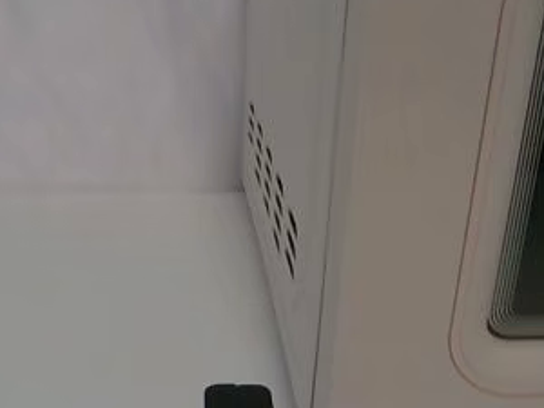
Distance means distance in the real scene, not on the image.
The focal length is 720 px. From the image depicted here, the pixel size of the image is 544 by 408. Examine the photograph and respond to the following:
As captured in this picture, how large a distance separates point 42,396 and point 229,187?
0.251m

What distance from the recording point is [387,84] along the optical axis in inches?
8.13

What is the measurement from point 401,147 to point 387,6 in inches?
1.66

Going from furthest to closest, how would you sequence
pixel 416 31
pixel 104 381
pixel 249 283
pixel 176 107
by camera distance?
pixel 176 107, pixel 249 283, pixel 104 381, pixel 416 31

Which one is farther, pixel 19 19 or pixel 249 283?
pixel 19 19

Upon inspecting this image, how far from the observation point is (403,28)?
20.0cm

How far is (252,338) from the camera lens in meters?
0.364

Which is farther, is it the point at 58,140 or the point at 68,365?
the point at 58,140

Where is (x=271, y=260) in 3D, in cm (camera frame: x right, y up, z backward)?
(-0.1, -2.9, -38.0)

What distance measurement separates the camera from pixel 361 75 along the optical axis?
205 mm

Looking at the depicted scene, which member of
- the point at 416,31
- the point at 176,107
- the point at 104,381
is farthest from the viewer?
the point at 176,107

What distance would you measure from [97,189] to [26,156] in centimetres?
5.6

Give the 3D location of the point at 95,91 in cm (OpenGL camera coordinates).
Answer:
(-12.4, 7.9, -49.1)

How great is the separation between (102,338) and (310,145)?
0.533ft

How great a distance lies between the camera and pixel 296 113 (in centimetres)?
29.1

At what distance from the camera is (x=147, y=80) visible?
1.618 feet

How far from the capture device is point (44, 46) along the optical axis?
0.472 m

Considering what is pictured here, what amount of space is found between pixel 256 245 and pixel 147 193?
0.112 meters

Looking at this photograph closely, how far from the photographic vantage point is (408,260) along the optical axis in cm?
23.3

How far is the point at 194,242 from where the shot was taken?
0.456m

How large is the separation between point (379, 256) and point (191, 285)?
196mm

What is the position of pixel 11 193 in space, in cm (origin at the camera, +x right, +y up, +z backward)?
(-19.0, 0.8, -51.2)

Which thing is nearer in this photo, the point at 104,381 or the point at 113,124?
the point at 104,381
